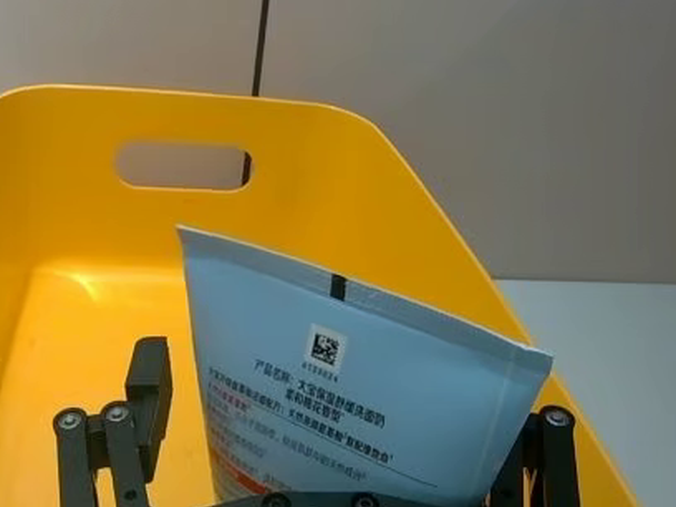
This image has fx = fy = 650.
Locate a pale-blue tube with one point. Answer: x=355, y=362
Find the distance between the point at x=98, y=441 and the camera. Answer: about 14.1 centimeters
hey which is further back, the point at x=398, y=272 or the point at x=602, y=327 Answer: the point at x=602, y=327
